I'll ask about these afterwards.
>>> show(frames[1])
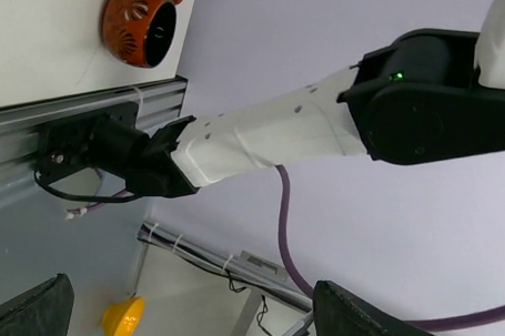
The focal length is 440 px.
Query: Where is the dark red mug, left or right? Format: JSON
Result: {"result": "left"}
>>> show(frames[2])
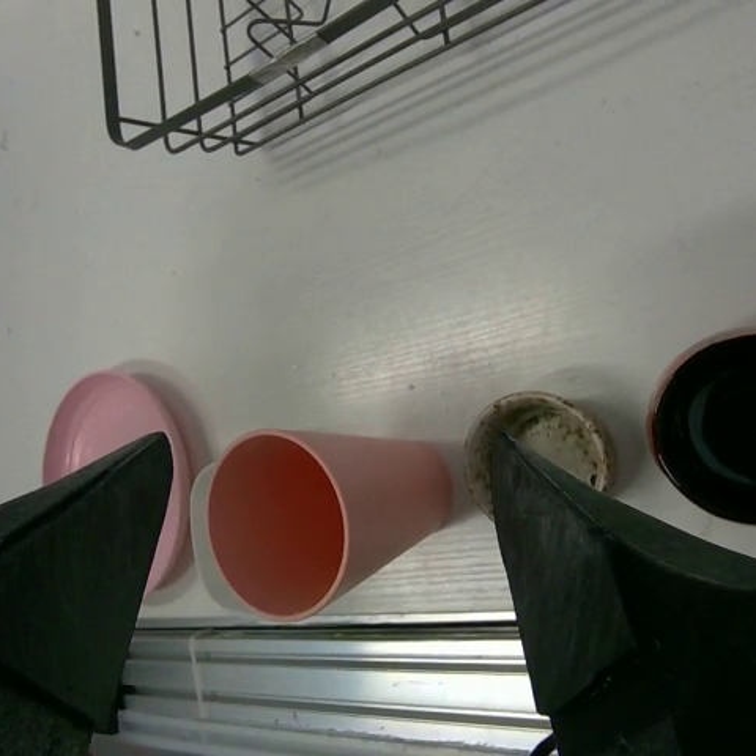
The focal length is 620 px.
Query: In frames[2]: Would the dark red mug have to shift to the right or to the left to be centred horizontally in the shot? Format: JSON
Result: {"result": "left"}
